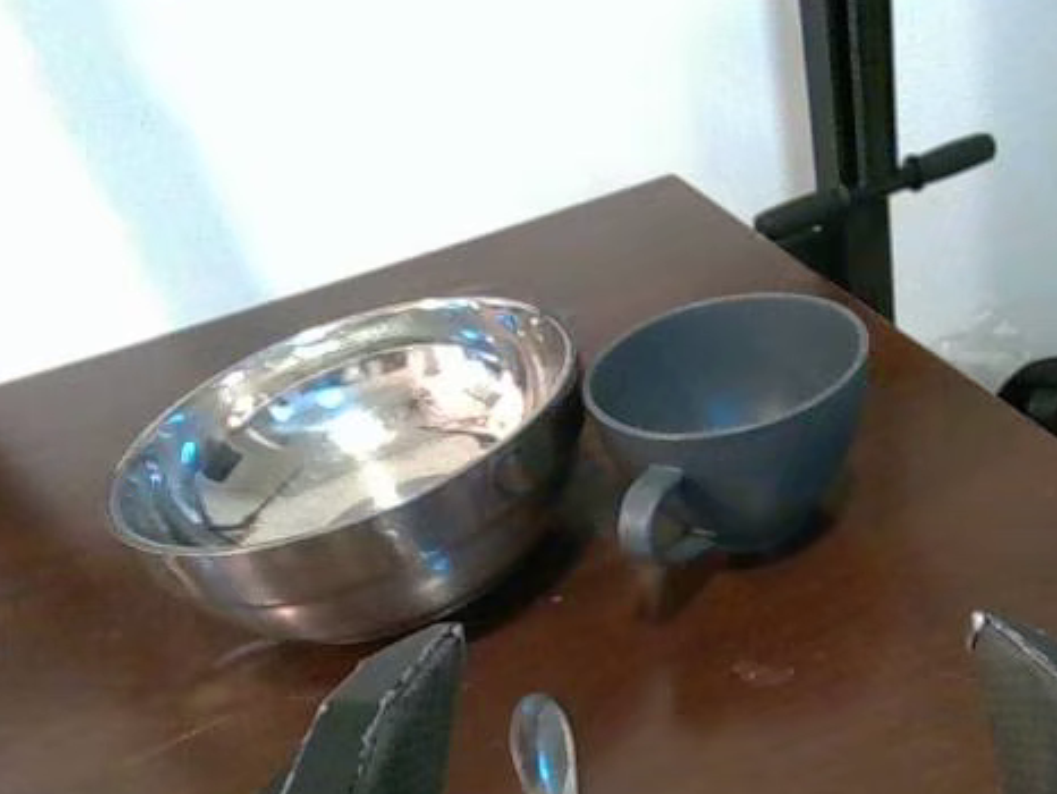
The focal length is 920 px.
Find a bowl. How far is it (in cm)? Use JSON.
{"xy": [345, 486], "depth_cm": 36.6}
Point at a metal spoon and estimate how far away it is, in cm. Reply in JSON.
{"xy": [543, 742], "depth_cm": 26.6}
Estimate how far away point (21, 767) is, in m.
0.312
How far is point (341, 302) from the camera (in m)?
0.633
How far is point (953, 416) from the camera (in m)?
0.356
